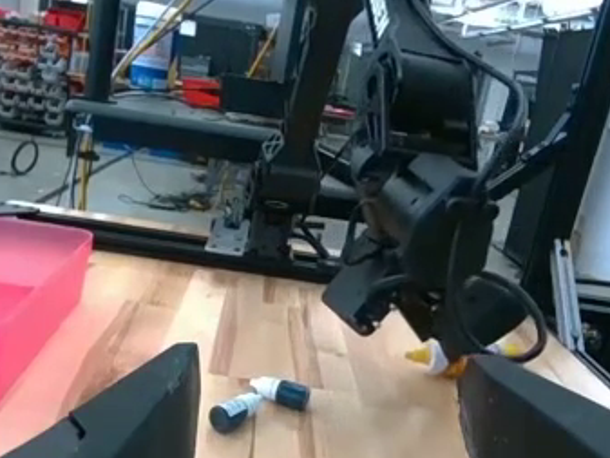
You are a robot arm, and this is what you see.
What's the camera's distance to the spot at pixel (538, 124)? Measure in inches. Round it.
131 in
Find the real distance, not the image one, between the spot at pixel (256, 422) and the spot at pixel (400, 214). Measure in inches. Round it.
7 in
What's the 3D distance the spot at pixel (138, 169) to the spot at pixel (42, 163)? Measure in inches. Round it.
28 in
How far is the spot at pixel (42, 163) from me, looking through this camera? Measure in inches. Round it.
150 in
In terms of depth, which comes first from the camera: the spot at pixel (256, 422) or the spot at pixel (138, 169)?
the spot at pixel (256, 422)
